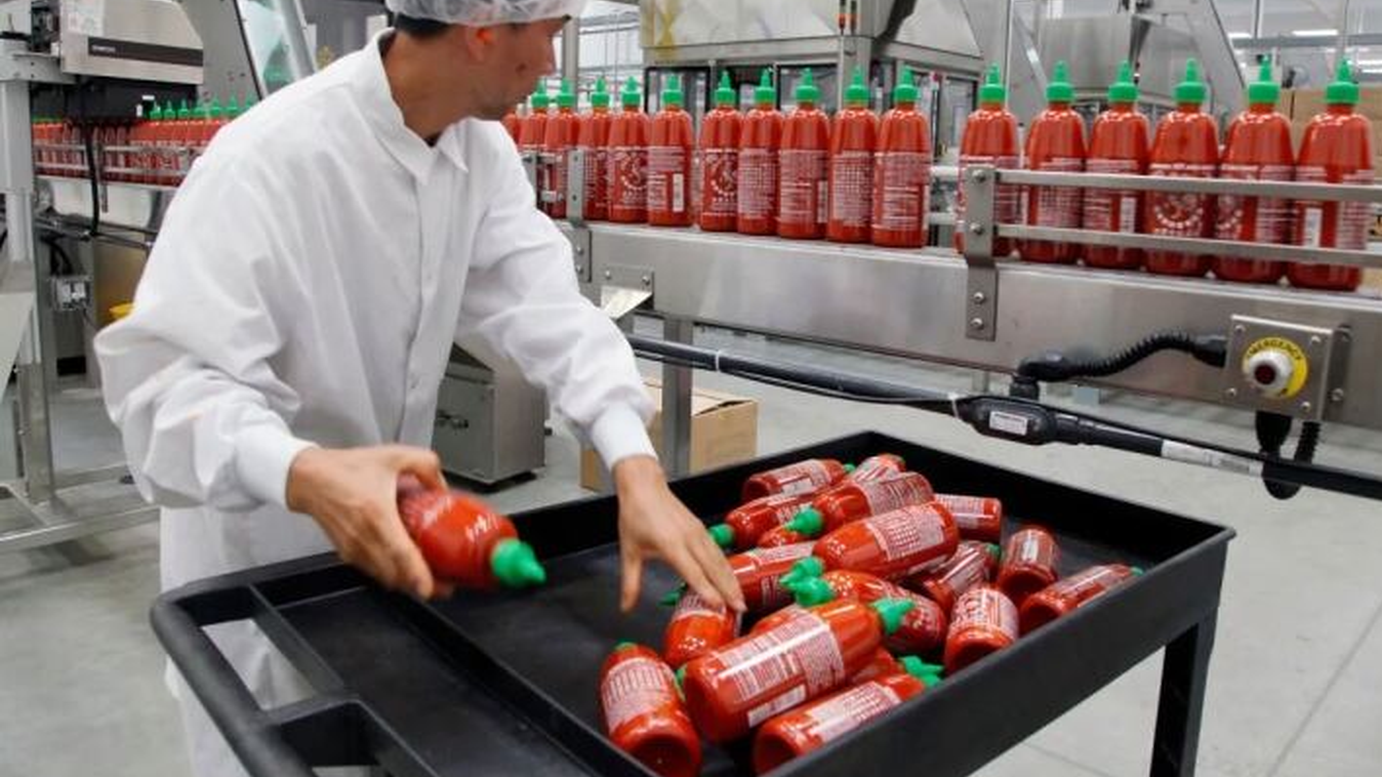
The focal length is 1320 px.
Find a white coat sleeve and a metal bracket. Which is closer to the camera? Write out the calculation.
White coat sleeve: at (209, 352), depth ≈ 138.4 cm
Metal bracket: at (980, 252), depth ≈ 166.3 cm
Compare the depths: 138.4 < 166.3
Closer: white coat sleeve
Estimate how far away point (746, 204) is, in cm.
200.5
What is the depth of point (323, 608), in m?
1.35
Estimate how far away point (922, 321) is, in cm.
175.3
